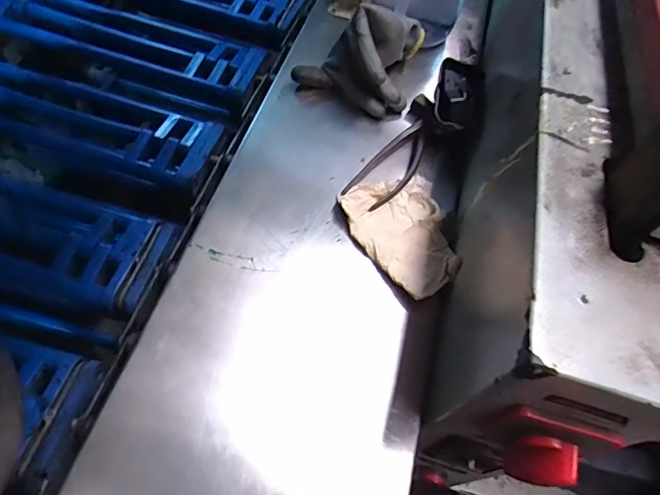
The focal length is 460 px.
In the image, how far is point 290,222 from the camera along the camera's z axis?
0.433 m

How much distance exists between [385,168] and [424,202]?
5.6 cm

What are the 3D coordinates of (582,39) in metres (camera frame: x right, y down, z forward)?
(0.204, -0.168, 0.373)

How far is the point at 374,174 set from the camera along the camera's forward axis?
469mm

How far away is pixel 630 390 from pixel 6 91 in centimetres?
63.9

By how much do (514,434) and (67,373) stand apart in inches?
12.91

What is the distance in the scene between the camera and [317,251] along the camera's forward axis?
418 mm

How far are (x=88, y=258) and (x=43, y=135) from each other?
0.668ft

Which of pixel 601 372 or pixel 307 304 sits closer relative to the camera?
pixel 601 372

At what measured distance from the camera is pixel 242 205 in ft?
1.428

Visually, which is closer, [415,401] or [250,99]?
[415,401]

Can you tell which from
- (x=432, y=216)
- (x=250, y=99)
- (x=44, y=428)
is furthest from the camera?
(x=250, y=99)

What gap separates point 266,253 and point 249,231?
28 millimetres

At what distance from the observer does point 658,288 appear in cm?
25.1

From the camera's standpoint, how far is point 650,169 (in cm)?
25.9

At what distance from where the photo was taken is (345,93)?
0.521 meters

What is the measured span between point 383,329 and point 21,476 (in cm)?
29.3

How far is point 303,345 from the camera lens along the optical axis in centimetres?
43.0

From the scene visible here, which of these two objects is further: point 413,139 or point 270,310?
point 413,139

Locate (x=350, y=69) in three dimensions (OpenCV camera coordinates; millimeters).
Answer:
(22, -195, 505)

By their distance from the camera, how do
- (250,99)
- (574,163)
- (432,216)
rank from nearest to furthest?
(574,163) → (432,216) → (250,99)

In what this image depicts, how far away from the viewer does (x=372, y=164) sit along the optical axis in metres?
0.475

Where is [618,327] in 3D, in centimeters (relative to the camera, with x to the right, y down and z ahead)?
(14.7, 4.1, 23.5)
